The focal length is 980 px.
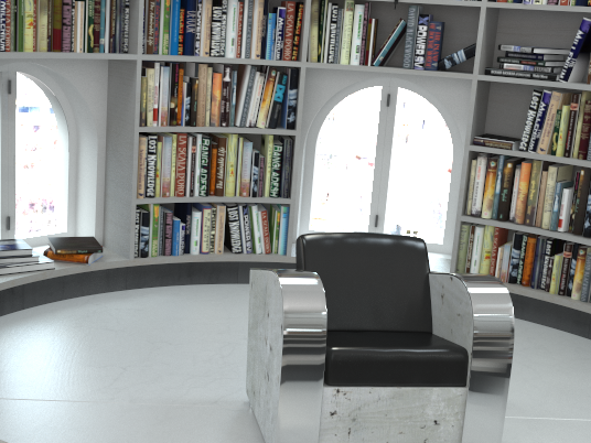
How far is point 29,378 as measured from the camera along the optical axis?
13.1 ft

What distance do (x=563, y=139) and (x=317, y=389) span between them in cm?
249

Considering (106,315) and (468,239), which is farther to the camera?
(468,239)

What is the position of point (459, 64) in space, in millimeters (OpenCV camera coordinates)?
(925, -890, 5649)

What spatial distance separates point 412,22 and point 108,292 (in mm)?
2209

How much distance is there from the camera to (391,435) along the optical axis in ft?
11.2

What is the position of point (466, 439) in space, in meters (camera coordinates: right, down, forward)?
(0.60, 0.77, 3.47)

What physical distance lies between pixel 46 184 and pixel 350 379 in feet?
76.4

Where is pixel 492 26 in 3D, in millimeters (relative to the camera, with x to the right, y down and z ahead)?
(1067, -1058, 5437)

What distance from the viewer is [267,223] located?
222 inches

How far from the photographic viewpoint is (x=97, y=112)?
17.7ft

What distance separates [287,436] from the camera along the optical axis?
3.32 m

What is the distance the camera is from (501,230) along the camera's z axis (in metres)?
5.49

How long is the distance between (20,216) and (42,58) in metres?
20.8

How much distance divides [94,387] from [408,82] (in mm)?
2858

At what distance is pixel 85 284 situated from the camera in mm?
5153

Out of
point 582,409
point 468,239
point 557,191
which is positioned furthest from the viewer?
point 468,239

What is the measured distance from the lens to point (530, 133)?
17.3 ft

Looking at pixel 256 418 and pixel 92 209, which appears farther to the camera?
pixel 92 209

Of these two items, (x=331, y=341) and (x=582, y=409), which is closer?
(x=331, y=341)

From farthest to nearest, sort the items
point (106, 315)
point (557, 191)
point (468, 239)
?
1. point (468, 239)
2. point (557, 191)
3. point (106, 315)

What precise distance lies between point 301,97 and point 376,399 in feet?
8.15

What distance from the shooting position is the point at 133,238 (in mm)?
5297
